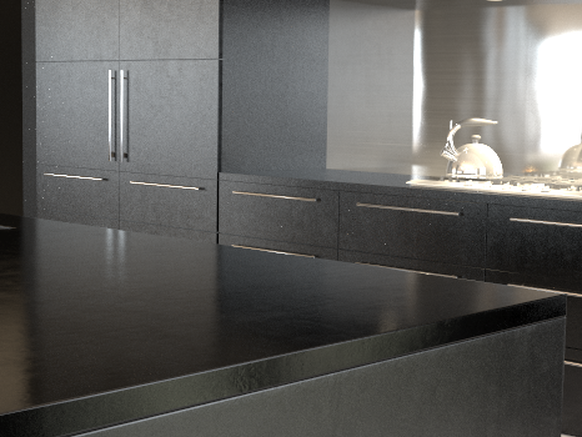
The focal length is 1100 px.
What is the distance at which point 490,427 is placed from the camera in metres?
1.39

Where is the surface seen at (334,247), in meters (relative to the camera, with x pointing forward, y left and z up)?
(4.46, -0.18, -0.12)

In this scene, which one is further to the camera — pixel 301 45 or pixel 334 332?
pixel 301 45

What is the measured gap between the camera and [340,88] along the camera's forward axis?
5.29 meters

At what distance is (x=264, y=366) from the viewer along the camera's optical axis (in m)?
1.09

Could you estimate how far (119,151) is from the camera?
539 cm

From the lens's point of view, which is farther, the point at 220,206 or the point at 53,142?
the point at 53,142

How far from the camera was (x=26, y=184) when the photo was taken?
6002mm

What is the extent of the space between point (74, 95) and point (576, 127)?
101 inches

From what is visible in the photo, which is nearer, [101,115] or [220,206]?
[220,206]

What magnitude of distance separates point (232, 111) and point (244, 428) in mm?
3911

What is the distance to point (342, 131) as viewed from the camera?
5.29 m

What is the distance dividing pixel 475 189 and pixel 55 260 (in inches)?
98.9

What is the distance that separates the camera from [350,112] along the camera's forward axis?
525 cm

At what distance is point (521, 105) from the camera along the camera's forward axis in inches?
180

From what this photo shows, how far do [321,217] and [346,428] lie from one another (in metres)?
3.29

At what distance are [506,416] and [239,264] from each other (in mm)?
529

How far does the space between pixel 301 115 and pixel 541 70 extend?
124 cm

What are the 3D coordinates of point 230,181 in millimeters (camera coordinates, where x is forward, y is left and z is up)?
(4845, 260, 160)

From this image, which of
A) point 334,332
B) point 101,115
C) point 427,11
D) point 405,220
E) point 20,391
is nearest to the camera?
point 20,391

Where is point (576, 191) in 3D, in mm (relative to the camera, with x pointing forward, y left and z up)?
(3795, -999, 94)

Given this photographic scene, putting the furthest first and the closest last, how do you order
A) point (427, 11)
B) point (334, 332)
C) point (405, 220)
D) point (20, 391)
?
point (427, 11), point (405, 220), point (334, 332), point (20, 391)

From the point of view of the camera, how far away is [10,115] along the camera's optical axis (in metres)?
9.85
